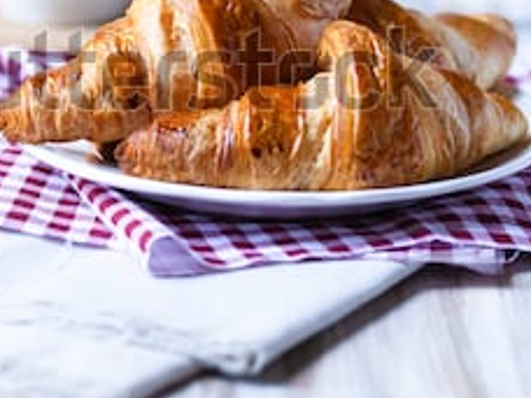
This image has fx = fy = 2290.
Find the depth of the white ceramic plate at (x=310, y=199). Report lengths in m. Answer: 0.863 m
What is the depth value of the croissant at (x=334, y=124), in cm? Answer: 87.2 cm
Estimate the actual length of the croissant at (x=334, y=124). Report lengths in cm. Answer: 15.6 cm
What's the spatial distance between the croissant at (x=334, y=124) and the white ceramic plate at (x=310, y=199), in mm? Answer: 31 mm
